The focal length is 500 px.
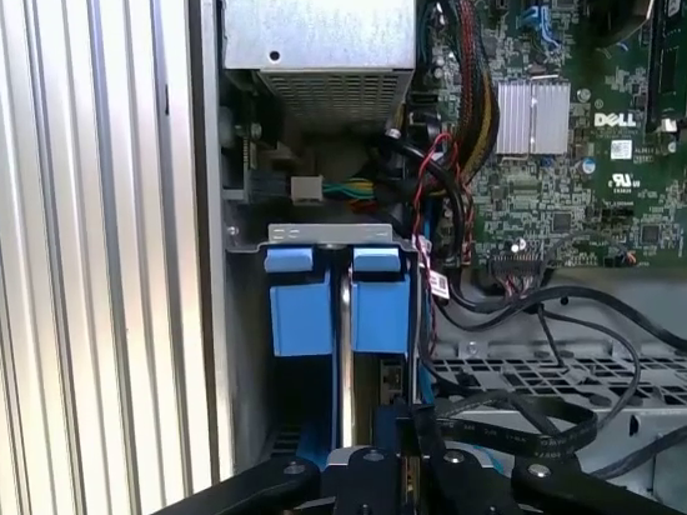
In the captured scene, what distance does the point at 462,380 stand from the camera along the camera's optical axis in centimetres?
28.5

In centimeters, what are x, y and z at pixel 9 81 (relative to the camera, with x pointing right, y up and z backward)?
(-21.5, 11.3, -32.9)

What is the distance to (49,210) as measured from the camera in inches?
13.20

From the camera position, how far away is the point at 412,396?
19.0 centimetres

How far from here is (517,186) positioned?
30.8 cm

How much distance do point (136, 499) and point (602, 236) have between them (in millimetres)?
367

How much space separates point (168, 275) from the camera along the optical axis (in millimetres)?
340

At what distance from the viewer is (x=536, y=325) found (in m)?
0.327

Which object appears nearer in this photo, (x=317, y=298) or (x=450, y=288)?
(x=317, y=298)

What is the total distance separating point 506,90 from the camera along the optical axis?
29.6 centimetres

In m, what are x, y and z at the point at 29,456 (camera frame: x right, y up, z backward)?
(-0.221, -0.140, -0.348)

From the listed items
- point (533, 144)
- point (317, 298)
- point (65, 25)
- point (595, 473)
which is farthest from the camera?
point (65, 25)

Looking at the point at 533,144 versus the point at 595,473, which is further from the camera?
the point at 533,144

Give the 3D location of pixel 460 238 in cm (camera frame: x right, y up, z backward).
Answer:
(5.9, 1.0, -24.9)

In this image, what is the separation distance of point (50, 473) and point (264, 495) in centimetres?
34.2

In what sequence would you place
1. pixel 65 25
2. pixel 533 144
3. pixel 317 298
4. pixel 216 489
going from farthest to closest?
pixel 65 25
pixel 533 144
pixel 317 298
pixel 216 489

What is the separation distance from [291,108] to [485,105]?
0.093 metres

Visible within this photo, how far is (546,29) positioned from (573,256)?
0.459 feet

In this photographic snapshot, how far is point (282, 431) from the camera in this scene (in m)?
0.270

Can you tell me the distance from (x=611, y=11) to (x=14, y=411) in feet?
1.464

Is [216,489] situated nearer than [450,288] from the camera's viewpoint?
Yes

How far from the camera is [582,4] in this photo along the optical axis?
0.972ft

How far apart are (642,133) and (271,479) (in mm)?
316
